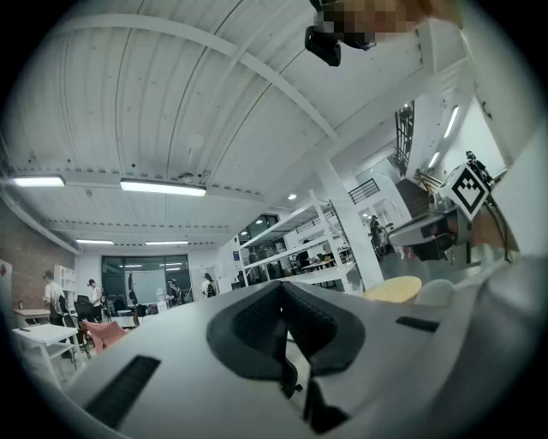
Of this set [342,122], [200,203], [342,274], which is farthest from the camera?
[200,203]

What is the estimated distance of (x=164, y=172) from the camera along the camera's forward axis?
1.530 m

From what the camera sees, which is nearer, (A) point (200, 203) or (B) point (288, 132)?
(B) point (288, 132)

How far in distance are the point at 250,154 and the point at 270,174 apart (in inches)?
24.91

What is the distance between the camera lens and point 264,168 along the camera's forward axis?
2190 mm

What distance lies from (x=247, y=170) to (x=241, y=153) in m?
0.383

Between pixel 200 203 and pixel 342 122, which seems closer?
pixel 342 122

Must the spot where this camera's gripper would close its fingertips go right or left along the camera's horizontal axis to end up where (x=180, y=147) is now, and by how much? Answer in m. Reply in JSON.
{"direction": "left", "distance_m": 1.238}

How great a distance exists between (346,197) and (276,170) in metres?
1.323

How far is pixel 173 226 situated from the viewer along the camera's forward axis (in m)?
3.048

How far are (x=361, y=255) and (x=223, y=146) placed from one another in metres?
2.325

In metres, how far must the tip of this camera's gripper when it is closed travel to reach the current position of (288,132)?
1.988

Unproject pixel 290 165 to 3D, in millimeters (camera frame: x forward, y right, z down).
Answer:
(2283, 268, -1004)

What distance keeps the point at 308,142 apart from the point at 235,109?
1.224 meters

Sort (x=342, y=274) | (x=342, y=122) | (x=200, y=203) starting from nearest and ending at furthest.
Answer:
(x=342, y=274), (x=342, y=122), (x=200, y=203)

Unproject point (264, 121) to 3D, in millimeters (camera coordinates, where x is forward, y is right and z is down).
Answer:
(1382, -150, -1219)

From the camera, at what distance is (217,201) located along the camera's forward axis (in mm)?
2696

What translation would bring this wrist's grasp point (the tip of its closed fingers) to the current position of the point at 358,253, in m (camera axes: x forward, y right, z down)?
(1.386, 1.063, 0.392)

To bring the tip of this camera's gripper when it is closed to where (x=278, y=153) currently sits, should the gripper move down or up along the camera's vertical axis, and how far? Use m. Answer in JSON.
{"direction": "up", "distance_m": 1.113}

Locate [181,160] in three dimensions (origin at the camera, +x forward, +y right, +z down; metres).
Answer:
(1.492, -1.323, -0.822)

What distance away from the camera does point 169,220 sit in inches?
107.38

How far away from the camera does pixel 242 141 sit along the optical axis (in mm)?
1582

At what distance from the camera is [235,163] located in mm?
1889

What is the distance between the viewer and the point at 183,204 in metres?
2.373

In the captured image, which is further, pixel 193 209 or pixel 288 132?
pixel 193 209

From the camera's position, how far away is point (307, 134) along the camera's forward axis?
1717 mm

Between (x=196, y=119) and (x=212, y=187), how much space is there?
1.237 metres
